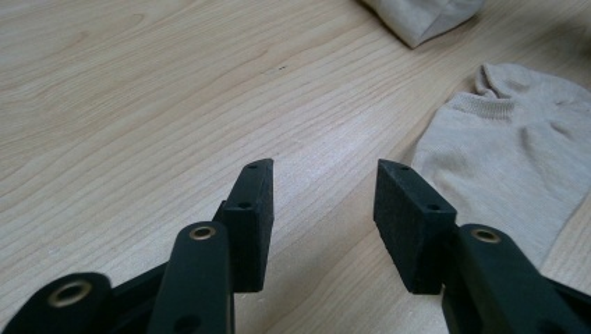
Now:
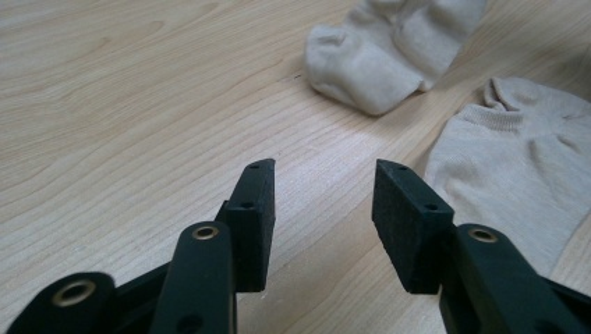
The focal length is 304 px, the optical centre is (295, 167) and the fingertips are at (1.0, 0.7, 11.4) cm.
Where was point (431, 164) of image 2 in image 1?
[418, 155]
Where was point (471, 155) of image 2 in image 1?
[461, 144]
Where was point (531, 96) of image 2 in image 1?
[523, 83]
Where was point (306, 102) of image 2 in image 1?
[291, 93]
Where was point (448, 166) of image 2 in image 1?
[435, 156]
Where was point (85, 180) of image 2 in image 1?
[60, 179]
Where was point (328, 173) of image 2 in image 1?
[313, 166]
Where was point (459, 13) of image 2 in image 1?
out of view
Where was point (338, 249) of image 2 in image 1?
[322, 245]
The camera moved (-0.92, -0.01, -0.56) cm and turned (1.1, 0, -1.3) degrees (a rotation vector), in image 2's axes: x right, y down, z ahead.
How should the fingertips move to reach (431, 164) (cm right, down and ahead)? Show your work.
Match in image 1: (418, 155)
Lens distortion: small
With the camera's turn undone = (418, 155) rotated by (-1.1, 0, 1.3) degrees = (418, 164)
Shift in x = 418 - 431 = -13 px
Pixels from centre = 418 - 295 = 123 px
Depth = (focal length * move right - pixels from centre * move ahead) / shift = (304 * (-0.92) - 123 * (-0.56)) / (-13) = (-279.68 - (-68.88)) / (-13) = -210.8 / (-13) = 16.2 cm
Right of the camera = (x - centre x) * depth / focal length = (431 - 295) * 16.2 / 304 = 7.2 cm
Down from the camera = (y - centre y) * depth / focal length = (164 - 167) * 16.2 / 304 = -0.2 cm
Offset = (right, down, depth) - fingertips = (7.2, -0.2, 16.2) - (1.0, 0.7, 11.4) = (6.2, -0.9, 4.8) cm
Is that point where the fingertips would close? no
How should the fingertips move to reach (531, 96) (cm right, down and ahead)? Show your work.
Match in image 1: (523, 83)
Lens distortion: small
With the camera's turn undone = (523, 83) rotated by (-1.1, 0, 1.3) degrees = (524, 94)
Shift in x = 524 - 531 = -7 px, too small to triangulate
Depth by eye: about 19.7 cm
Right of the camera: about 15.5 cm
Down from the camera: about -4.6 cm
Offset = (right, down, depth) - fingertips = (15.5, -4.6, 19.7) - (1.0, 0.7, 11.4) = (14.5, -5.3, 8.3) cm
Is that point where the fingertips would close? no
